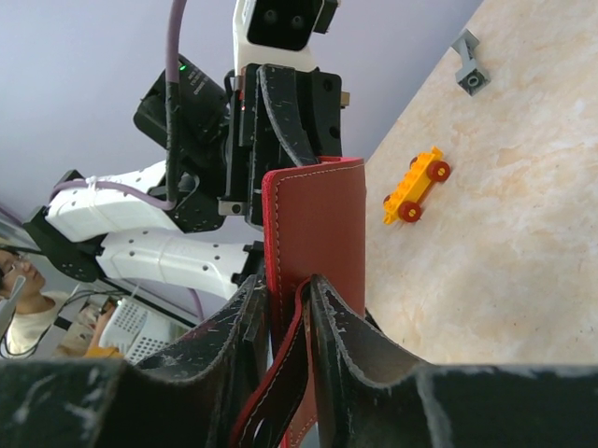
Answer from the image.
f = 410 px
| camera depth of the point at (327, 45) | 74.2 cm. |
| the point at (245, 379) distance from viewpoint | 9.2 cm. |
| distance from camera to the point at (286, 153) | 24.4 cm. |
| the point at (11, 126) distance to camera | 68.2 cm. |
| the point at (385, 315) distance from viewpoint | 48.2 cm. |
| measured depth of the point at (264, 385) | 9.8 cm. |
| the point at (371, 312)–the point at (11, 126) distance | 66.7 cm. |
